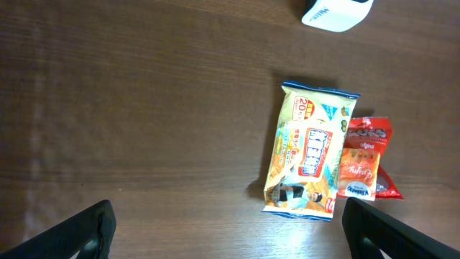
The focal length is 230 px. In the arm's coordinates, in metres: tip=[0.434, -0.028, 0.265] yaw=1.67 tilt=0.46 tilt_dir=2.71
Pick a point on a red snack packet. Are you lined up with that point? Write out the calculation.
Red snack packet: at (369, 133)
Spot straight below the gripper: (187, 139)
Gap right in the picture ≈ 0.317 m
Gap up in the picture ≈ 0.010 m
Picture right, in the arm's axes = (cos(yaw), sin(yaw)) = (cos(1.67), sin(1.67)) = (-0.099, 0.995)
Picture up, in the arm's axes = (-sin(yaw), cos(yaw)) = (-0.995, -0.099)
Move = gap right * picture right + gap up * picture up = 0.317 * (-0.099, 0.995) + 0.010 * (-0.995, -0.099) = (-0.041, 0.314) m
Target = tip + move = (0.434, -0.028) + (-0.041, 0.314) = (0.393, 0.286) m
Distance to move = sqrt((-0.041)^2 + 0.314^2) = 0.317 m
Lined up (within 0.02 m)? 0.317 >= 0.02, so no
